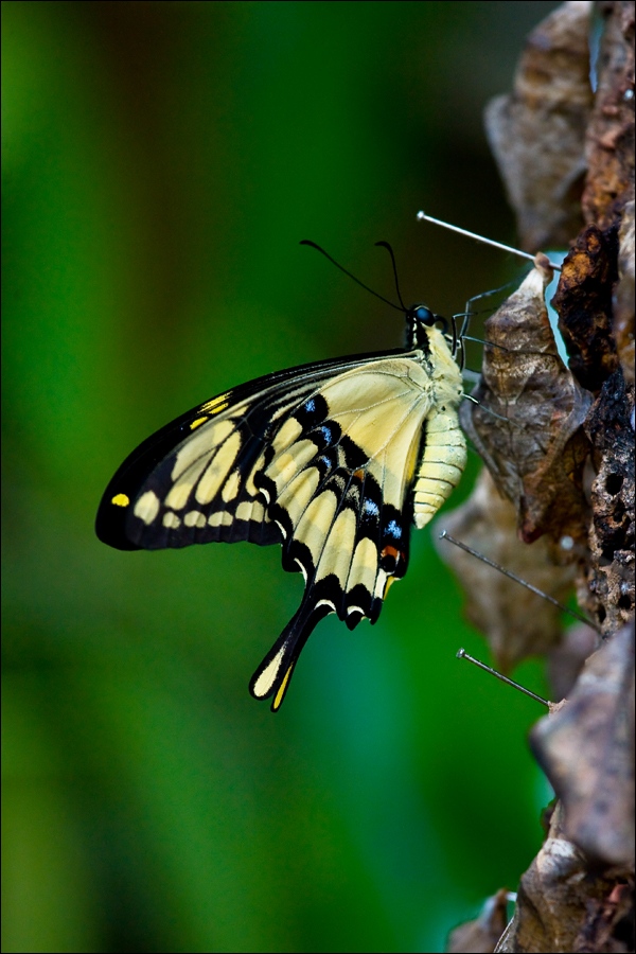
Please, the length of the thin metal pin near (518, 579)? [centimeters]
2.6
